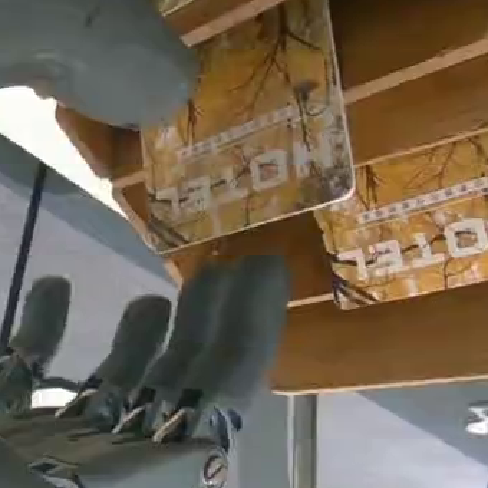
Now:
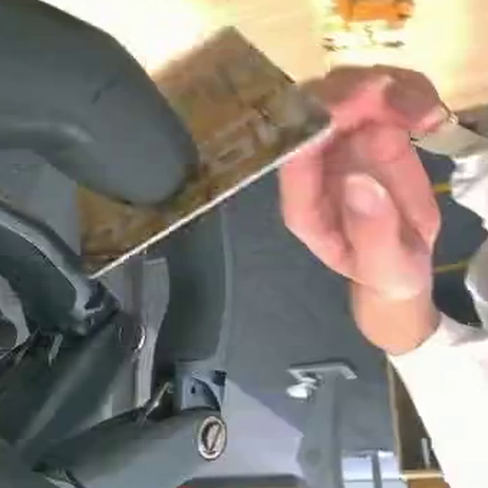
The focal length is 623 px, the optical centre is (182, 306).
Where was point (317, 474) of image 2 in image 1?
out of view
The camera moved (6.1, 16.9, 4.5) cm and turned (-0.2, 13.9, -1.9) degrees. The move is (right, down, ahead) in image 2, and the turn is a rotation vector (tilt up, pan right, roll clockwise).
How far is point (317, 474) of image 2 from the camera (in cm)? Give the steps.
In image 1: out of view, so can't triangulate
Depth by eye: about 273.4 cm
